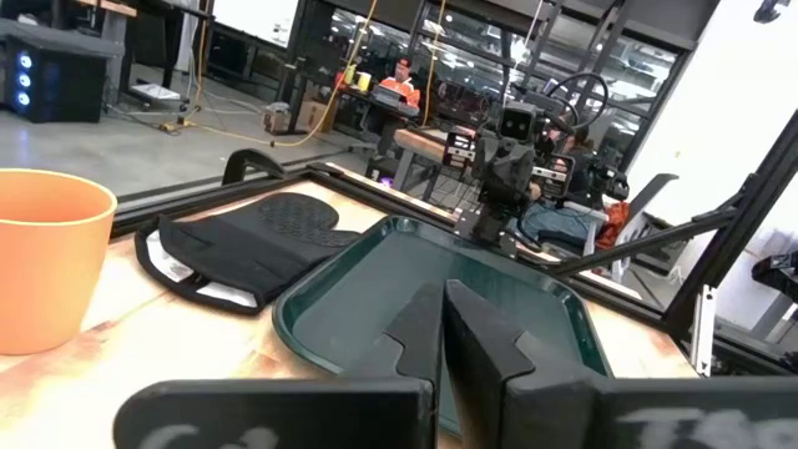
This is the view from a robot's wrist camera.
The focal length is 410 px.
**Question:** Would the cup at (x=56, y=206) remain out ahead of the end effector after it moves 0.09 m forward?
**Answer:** Yes

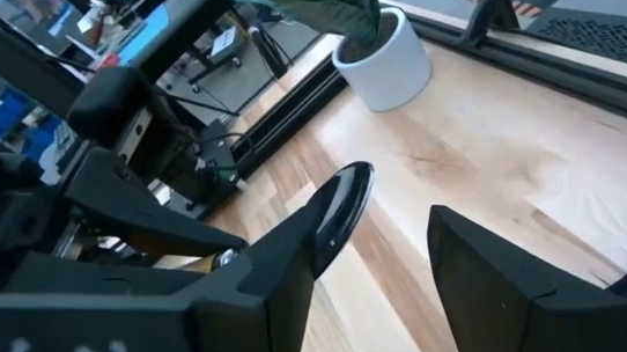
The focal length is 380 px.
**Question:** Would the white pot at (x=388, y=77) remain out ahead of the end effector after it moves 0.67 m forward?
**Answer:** No

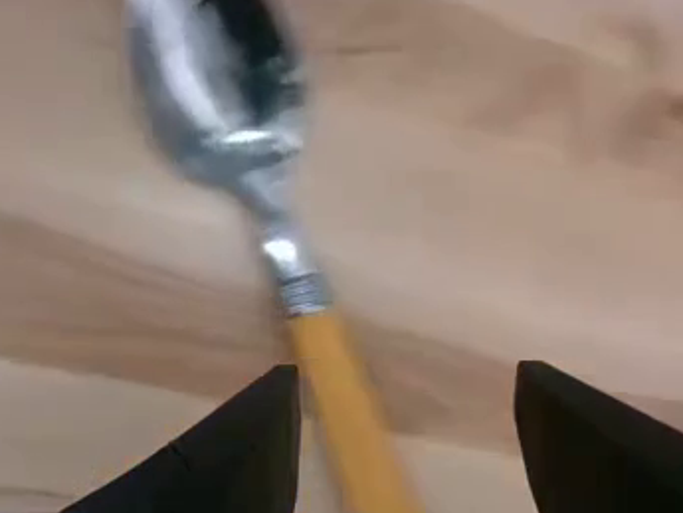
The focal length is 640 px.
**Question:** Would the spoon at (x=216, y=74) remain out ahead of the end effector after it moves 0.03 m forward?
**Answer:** Yes

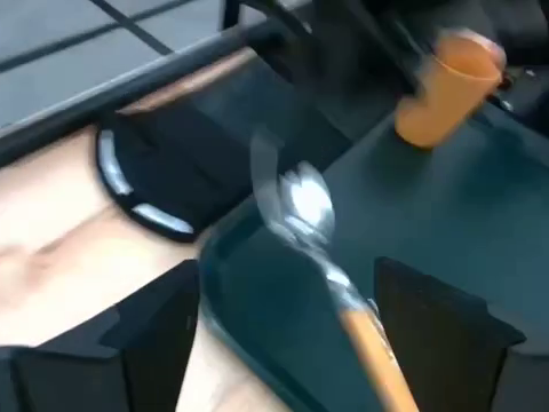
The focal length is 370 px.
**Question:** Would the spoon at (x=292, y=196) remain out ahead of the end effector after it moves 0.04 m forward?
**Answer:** Yes

